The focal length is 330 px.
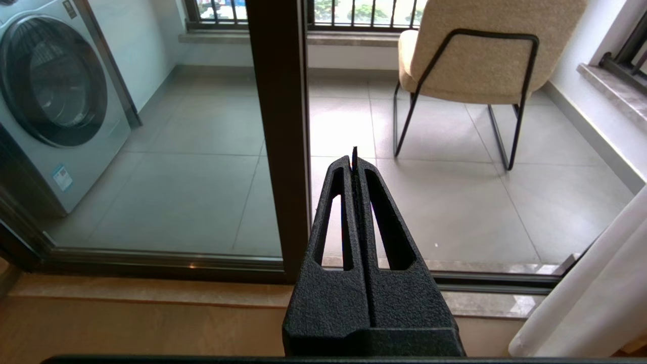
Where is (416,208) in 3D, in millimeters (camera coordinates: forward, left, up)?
(1470, -421, -91)

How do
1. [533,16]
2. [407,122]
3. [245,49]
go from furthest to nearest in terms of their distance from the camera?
[407,122], [533,16], [245,49]

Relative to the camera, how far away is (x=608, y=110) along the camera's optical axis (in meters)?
1.66

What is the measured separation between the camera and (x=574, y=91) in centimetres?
188.7

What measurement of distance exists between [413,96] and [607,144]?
1.07m

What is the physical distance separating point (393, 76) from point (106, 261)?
2.04 meters

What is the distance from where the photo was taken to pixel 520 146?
176.3 cm

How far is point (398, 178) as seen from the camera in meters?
1.60

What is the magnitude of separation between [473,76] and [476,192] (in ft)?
1.73

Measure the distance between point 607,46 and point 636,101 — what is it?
41.3cm

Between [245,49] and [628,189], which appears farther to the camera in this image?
[628,189]

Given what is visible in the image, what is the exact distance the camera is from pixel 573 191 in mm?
1524

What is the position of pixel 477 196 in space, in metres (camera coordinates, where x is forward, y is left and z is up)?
(1.515, -0.720, -0.038)

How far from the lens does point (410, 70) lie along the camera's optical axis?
1.45 meters

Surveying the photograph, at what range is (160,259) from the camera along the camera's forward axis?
118.1 centimetres

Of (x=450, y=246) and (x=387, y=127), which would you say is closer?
(x=450, y=246)

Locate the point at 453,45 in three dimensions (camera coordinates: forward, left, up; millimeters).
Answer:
(1276, -516, 560)

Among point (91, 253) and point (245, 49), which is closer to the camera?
point (245, 49)

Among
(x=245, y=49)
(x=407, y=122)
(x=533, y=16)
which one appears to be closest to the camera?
(x=245, y=49)

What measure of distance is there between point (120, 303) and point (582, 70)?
8.285 ft

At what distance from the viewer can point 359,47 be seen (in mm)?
2257

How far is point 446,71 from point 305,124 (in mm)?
924

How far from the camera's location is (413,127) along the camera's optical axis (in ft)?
6.21
